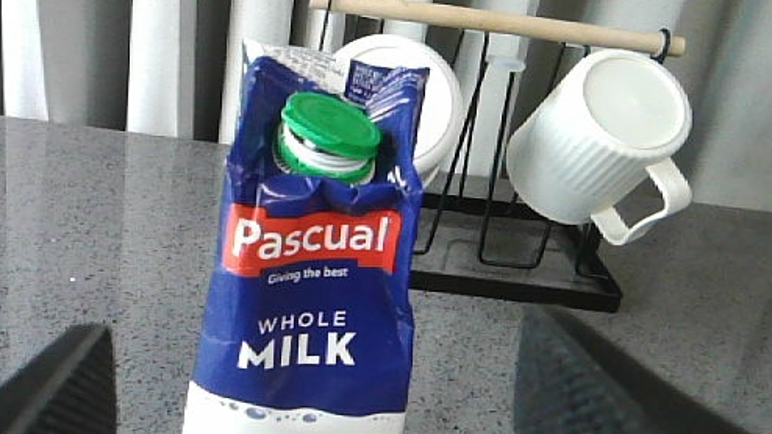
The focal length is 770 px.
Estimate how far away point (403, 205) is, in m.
0.22
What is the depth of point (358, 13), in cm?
49.6
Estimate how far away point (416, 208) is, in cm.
21.6
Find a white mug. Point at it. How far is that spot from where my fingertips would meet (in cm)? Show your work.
Where the fingertips would meet: pixel (330, 393), depth ≈ 11.6 cm
White mug: pixel (605, 131), depth ≈ 43.8 cm
Ahead = object depth - fingertip depth = 43.8 - 11.6 = 32.2 cm
Right of the fingertips ≈ 15.5 cm
Down from the fingertips ≈ -5.7 cm
Straight-line distance = sqrt(ahead^2 + right^2 + down^2) = sqrt(32.2^2 + 15.5^2 + (-5.7)^2) = 36.2 cm
